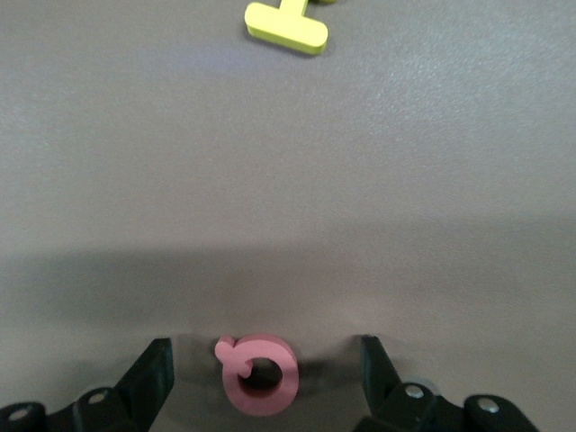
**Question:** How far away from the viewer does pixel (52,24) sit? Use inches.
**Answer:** 5.5 in.

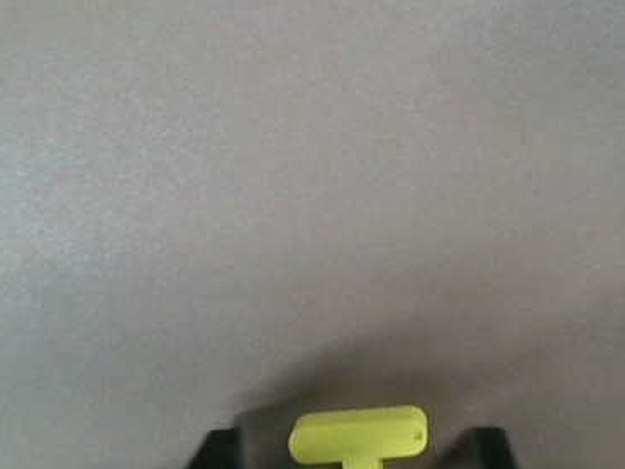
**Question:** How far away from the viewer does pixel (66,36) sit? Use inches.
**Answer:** 5.9 in.

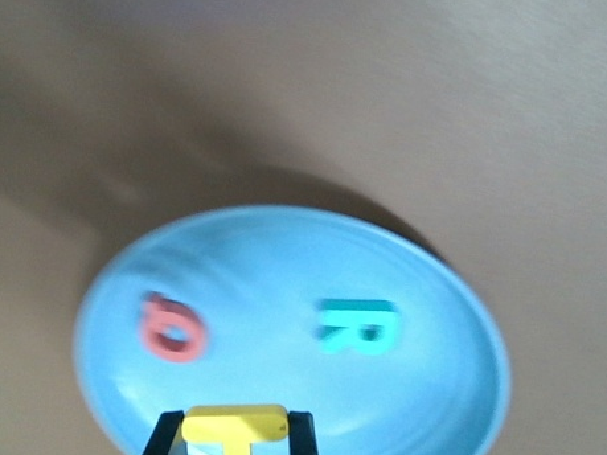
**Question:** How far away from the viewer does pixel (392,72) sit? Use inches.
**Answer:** 7.4 in.

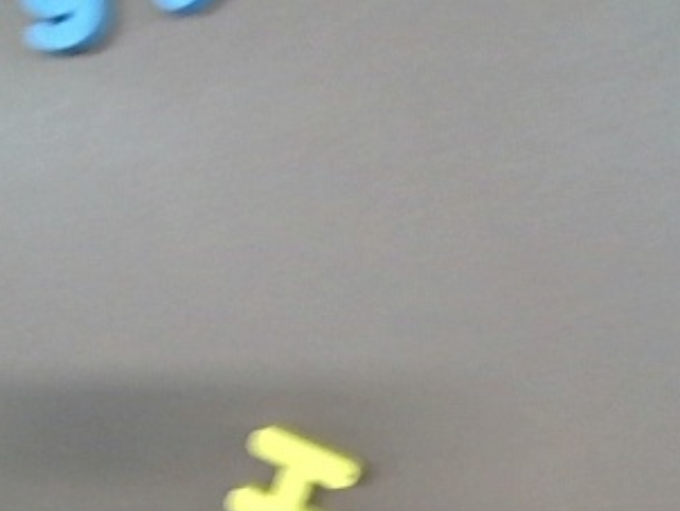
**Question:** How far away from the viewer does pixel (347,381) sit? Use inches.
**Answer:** 10.1 in.

